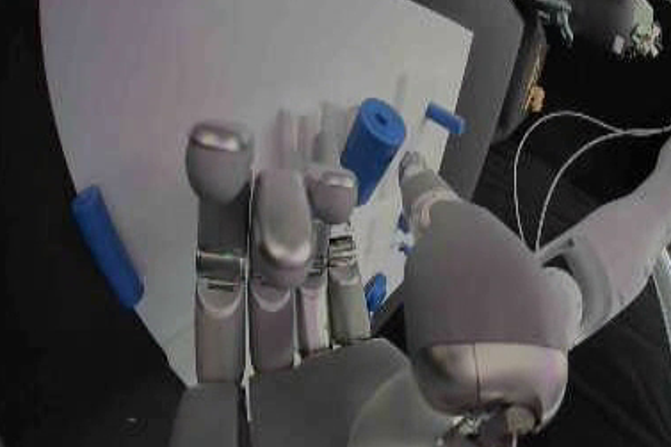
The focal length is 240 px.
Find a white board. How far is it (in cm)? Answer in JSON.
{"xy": [193, 18], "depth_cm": 7.5}
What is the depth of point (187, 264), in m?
0.118
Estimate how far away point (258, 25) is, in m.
0.099
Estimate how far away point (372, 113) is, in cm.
15.7
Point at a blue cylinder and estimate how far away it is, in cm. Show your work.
Position in the image: (376, 134)
Edge pixels: (348, 141), (388, 161)
Apparent span = sqrt((388 - 348)**2 + (161 - 141)**2) = 45 px
Real span ~ 2.9 cm
Distance = focal length * real span / apparent span = 240 * 2.9 / 45 = 15.5 cm
